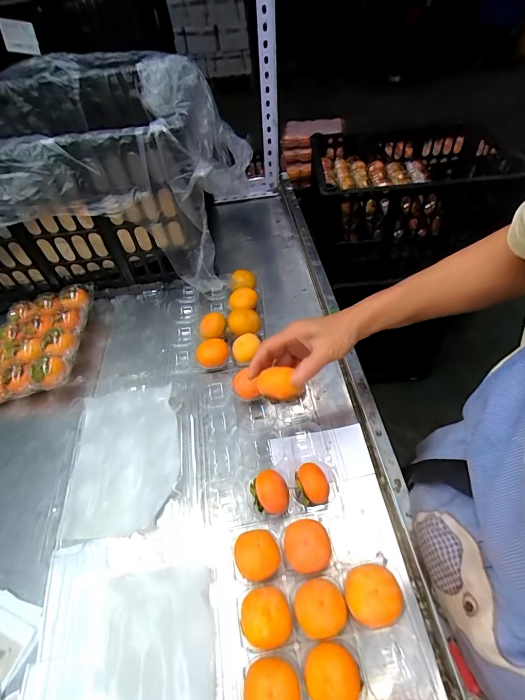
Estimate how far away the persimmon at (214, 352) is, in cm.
56.7
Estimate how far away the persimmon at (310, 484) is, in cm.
43.0
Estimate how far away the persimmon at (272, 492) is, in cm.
42.9
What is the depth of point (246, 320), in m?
0.577
